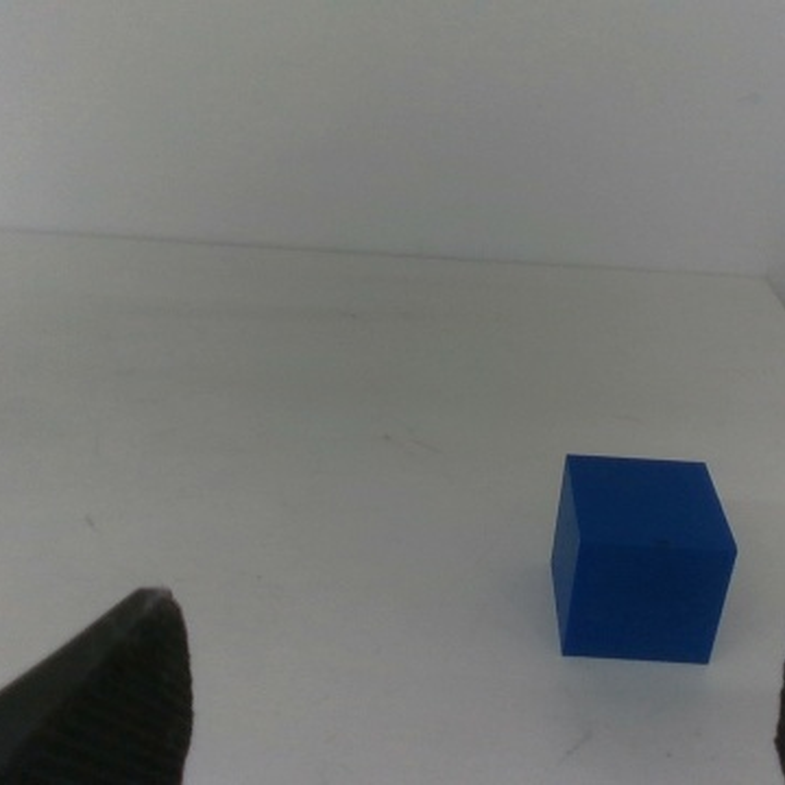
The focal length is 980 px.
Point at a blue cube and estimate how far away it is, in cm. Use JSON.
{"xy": [639, 557], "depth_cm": 31.5}
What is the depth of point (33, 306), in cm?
54.3
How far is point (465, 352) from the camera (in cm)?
53.9
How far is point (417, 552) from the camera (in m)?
0.387
